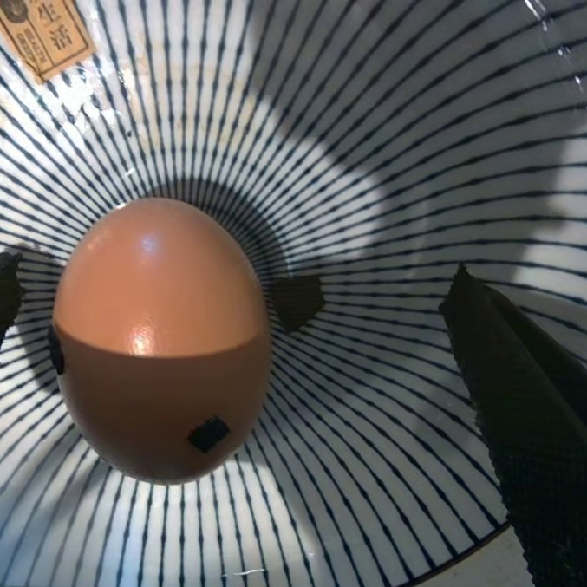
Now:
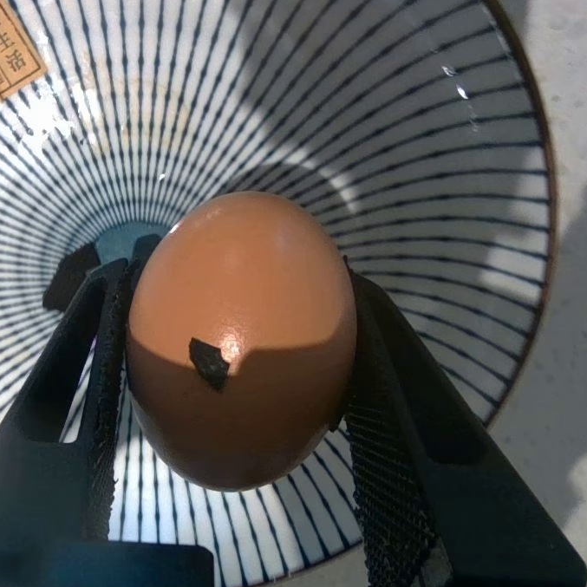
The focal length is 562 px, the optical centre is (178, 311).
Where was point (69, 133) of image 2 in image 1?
[116, 124]
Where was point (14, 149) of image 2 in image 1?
[52, 138]
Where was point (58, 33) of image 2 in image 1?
[111, 7]
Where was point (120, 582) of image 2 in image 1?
on the gripper
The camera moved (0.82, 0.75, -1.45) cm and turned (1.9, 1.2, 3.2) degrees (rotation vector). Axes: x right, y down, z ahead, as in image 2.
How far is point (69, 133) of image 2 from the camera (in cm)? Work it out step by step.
Same point in image 1: (116, 124)
Lens distortion: small
With the camera's turn undone = (116, 124) rotated by (-1.9, -1.2, -3.2) degrees = (95, 148)
Shift in x = 95 - 69 = 26 px
Pixels from centre = 95 - 178 = -83 px
Depth = (focal length * move right - pixels from centre * move ahead) / shift = (562 * 0.82 - (-83) * (-1.45)) / 26 = (460.84 - 120.35) / 26 = 340.49 / 26 = 13.1 cm
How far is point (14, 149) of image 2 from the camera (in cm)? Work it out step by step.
Same point in image 1: (52, 138)
Lens distortion: small
With the camera's turn undone = (52, 138) rotated by (-1.9, -1.2, -3.2) degrees = (32, 165)
Shift in x = 32 - 14 = 18 px
Pixels from centre = 32 - 178 = -146 px
Depth = (focal length * move right - pixels from centre * move ahead) / shift = (562 * 0.82 - (-146) * (-1.45)) / 18 = (460.84 - 211.7) / 18 = 249.14 / 18 = 13.8 cm
